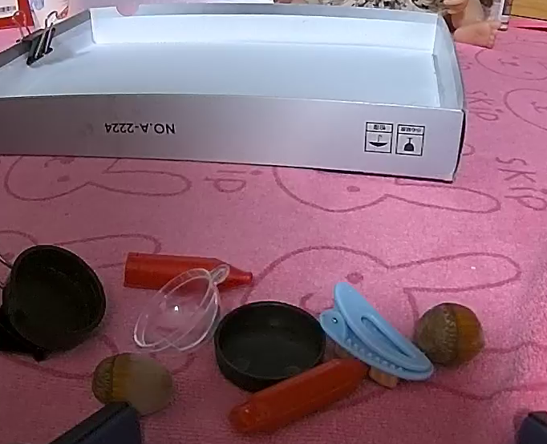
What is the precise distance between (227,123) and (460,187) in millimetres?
113

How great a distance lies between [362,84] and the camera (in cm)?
38.2

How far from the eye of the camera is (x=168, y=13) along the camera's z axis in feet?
1.588

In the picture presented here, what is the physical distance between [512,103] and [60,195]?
0.933 ft

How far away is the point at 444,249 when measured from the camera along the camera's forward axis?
229 mm

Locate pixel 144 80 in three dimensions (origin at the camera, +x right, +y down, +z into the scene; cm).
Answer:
(-9.0, -9.9, 40.3)

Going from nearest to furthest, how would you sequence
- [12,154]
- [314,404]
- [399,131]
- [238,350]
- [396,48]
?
[314,404], [238,350], [399,131], [12,154], [396,48]

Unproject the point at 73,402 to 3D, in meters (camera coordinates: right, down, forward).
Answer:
(-0.061, 0.053, 0.166)

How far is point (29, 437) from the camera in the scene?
6.10 inches

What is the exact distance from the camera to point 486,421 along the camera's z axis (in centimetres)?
15.5

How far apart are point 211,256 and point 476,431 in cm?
11.8

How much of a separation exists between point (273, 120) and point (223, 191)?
0.040m

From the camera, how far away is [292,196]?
261mm

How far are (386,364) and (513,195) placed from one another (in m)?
0.138

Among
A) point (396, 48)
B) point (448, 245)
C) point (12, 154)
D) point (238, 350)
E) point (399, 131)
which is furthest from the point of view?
point (396, 48)

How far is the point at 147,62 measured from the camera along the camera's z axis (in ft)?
1.437

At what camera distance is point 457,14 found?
489mm

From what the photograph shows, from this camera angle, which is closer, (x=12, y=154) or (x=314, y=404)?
(x=314, y=404)

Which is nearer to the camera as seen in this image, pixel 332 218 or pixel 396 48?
pixel 332 218

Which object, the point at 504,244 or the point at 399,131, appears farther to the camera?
the point at 399,131

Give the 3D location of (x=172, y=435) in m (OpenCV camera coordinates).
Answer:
(-0.028, 0.058, 0.155)

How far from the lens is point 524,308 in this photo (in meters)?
0.196

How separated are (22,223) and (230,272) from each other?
0.360 feet
